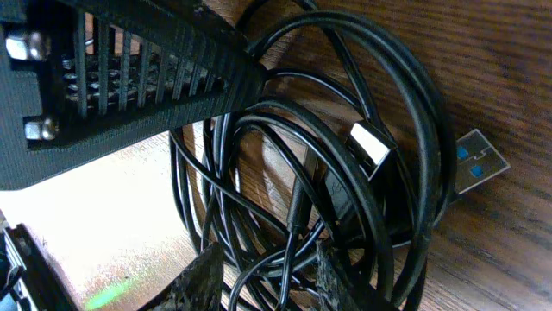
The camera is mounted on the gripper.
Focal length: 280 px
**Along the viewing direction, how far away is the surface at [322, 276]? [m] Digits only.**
0.089

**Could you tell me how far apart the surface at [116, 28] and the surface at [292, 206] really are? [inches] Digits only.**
3.1

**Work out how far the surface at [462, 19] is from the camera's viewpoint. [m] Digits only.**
0.072

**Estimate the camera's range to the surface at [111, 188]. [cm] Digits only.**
21.6

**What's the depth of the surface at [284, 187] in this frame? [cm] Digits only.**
11.8

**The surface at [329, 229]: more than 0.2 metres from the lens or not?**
No

